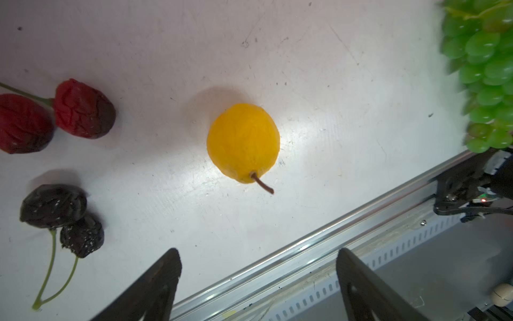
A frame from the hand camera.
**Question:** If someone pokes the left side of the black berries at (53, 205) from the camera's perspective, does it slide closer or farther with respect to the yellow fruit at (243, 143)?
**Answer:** closer

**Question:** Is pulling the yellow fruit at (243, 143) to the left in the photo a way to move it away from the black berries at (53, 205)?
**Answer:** no

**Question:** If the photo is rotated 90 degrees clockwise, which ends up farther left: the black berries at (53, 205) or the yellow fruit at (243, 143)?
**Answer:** the black berries

